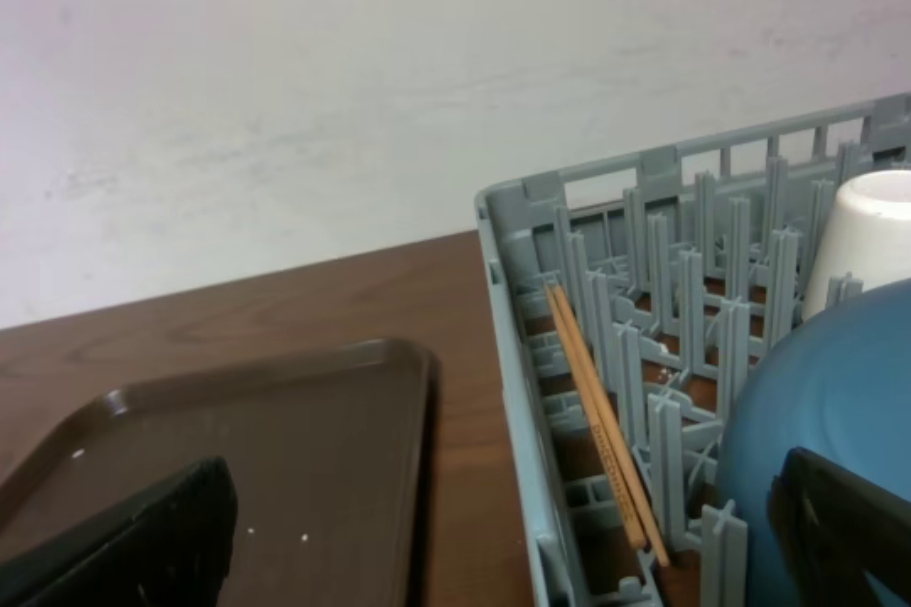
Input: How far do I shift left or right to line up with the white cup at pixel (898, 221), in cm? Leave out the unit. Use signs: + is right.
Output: 19.6
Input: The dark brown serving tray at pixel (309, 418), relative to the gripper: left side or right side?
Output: left
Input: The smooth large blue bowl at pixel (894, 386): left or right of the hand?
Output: right
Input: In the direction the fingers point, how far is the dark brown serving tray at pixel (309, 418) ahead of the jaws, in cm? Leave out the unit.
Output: 24.8
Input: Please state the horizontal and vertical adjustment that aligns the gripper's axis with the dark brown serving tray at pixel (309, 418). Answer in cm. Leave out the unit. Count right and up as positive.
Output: -13.4, -16.8
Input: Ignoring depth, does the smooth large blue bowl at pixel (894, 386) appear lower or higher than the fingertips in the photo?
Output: higher
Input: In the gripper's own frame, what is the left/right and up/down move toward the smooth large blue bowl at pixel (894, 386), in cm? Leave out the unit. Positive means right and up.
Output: 12.4, -2.3
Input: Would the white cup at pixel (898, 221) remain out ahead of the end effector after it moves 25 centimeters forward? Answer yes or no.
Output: no
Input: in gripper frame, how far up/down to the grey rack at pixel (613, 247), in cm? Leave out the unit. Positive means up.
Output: -8.2
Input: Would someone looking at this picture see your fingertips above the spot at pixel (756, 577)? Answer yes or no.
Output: yes
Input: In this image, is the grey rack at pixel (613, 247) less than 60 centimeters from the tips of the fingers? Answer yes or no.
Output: yes
